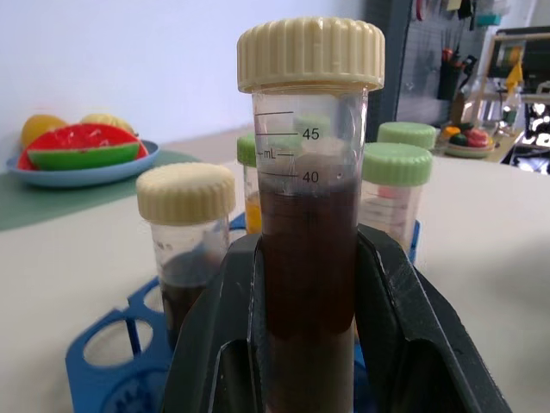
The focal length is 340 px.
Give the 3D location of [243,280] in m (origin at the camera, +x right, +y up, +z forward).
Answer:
(-0.006, -0.015, 0.070)

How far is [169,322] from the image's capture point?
13.7cm

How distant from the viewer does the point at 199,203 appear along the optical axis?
114 millimetres

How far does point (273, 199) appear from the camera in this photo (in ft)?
0.26

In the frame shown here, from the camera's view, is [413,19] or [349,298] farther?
[413,19]

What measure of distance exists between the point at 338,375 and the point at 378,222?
0.09 metres

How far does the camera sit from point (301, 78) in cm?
6.7

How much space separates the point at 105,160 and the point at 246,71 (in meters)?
0.42

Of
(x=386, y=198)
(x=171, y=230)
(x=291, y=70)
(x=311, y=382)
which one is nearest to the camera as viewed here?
(x=291, y=70)

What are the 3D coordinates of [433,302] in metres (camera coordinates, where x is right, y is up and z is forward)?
(0.030, -0.018, 0.064)

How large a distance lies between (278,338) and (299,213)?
0.04 metres

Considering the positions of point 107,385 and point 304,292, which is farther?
point 107,385

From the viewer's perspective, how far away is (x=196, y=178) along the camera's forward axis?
12.1 centimetres

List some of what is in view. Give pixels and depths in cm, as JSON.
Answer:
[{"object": "dark brown tube", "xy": [310, 259], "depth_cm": 7.9}]

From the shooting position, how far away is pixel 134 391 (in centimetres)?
13.1

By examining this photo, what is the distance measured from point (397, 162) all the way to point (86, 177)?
1.292 feet

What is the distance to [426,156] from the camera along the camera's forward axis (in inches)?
5.94

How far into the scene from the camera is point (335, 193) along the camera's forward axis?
76mm
